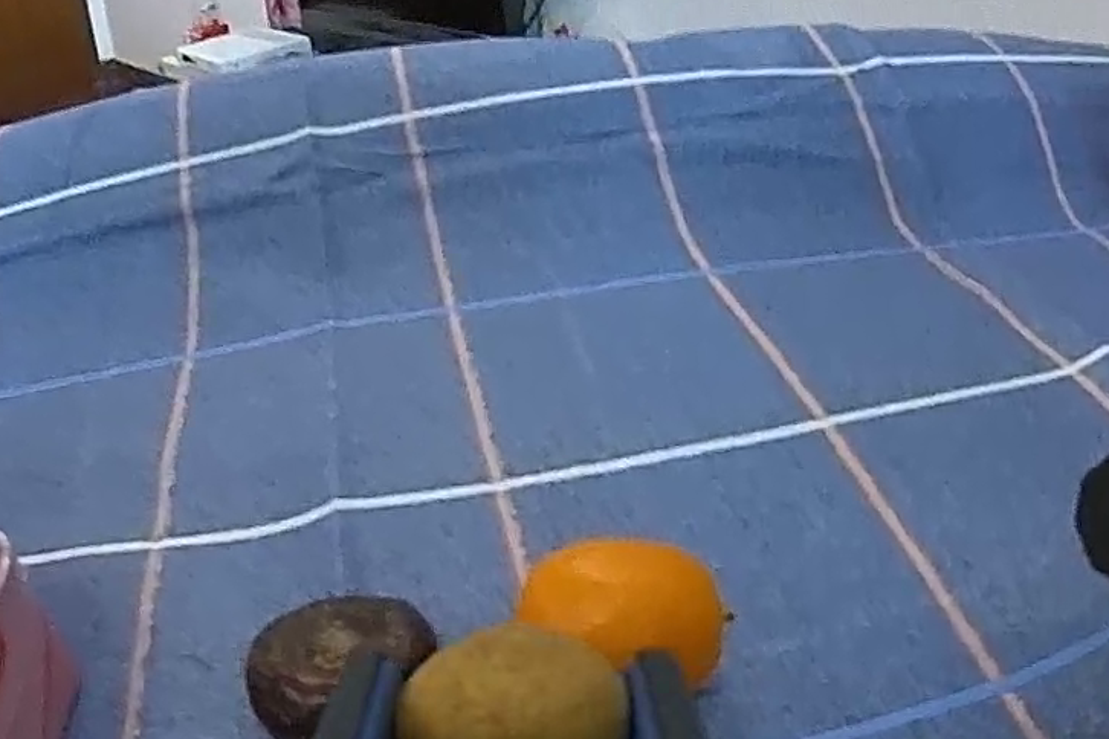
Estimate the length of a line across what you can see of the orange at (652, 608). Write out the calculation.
Real span: about 3.7 cm
Edges: (528, 575), (723, 628)
Span in pixels = sqrt((723 - 528)^2 + (628 - 575)^2) = 202 px
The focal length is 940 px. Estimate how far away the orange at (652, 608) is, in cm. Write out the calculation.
Distance from the camera = focal length * real span / span in pixels = 940 * 3.7 / 202 = 17.2 cm
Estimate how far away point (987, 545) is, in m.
0.199
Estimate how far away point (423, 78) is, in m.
0.342
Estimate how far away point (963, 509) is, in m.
0.210
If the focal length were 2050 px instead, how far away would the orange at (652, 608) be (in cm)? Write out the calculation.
Distance from the camera = focal length * real span / span in pixels = 2050 * 3.7 / 202 = 37.5 cm
